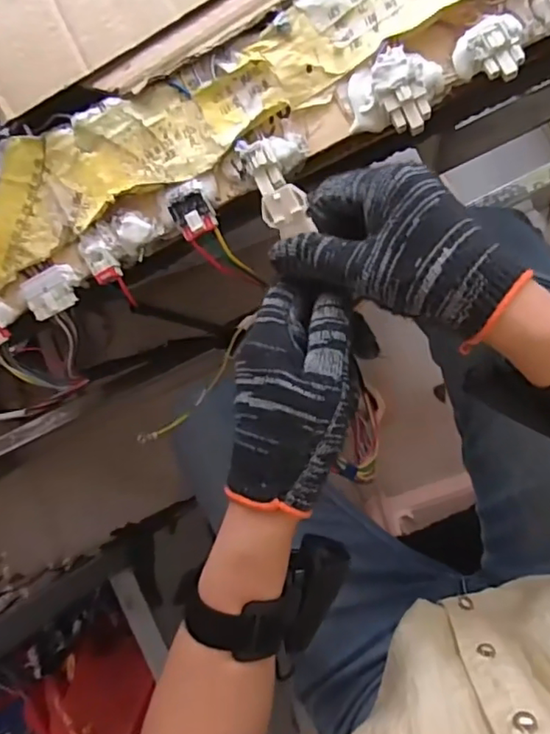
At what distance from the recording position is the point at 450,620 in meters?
0.403

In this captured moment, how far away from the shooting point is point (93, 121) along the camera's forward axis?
1.137 feet

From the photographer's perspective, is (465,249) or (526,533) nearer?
(465,249)

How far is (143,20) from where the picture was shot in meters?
0.340

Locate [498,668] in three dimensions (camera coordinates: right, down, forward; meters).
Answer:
(0.129, 0.172, 0.333)

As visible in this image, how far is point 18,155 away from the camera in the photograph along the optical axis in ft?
1.173

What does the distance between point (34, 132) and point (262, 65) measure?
144mm

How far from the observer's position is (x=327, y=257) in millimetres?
307

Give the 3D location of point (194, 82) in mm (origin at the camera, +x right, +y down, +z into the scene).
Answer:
(-45, -164, 334)

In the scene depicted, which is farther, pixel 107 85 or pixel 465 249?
pixel 107 85

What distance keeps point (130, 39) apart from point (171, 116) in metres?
0.053

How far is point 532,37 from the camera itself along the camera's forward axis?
0.974 ft

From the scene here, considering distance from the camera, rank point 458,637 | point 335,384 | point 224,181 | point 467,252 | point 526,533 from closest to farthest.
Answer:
point 467,252 < point 335,384 < point 224,181 < point 458,637 < point 526,533

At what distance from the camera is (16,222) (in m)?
0.363

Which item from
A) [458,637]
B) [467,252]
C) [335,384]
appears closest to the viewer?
[467,252]

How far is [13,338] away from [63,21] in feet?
0.630

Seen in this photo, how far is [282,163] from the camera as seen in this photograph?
32.2cm

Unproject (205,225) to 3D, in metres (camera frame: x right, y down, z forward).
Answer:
(-0.038, -0.081, 0.334)

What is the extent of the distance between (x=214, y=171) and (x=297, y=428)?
154mm

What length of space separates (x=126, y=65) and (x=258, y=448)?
9.27 inches

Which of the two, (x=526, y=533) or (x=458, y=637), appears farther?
(x=526, y=533)

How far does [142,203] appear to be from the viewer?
13.59 inches

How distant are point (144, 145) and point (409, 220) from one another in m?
0.163
